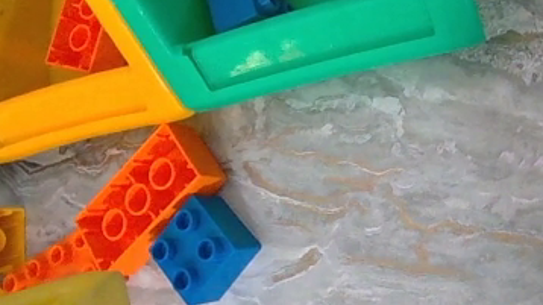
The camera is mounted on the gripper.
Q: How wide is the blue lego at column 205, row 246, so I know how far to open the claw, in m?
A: Looks like 0.035 m.
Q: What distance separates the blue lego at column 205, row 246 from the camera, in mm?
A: Its depth is about 234 mm.
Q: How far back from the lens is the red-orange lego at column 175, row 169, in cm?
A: Approximately 25.1 cm.
